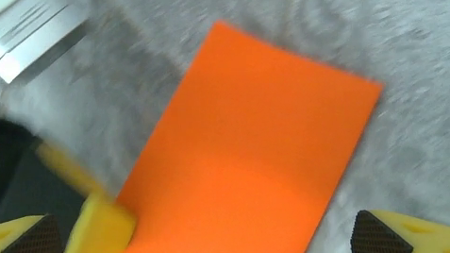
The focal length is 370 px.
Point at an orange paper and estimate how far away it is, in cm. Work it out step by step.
Pixel: (229, 189)
Endpoints: (137, 162), (307, 244)
Apparent size = √((307 - 137)² + (244 - 162)²) = 189 px
Physical size ≈ 9.5 cm
Distance from the camera = focal length × physical size / apparent size = 370 × 9.5 / 189 = 18.6 cm
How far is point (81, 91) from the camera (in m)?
0.279
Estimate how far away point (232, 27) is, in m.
0.221
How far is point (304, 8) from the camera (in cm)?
21.8
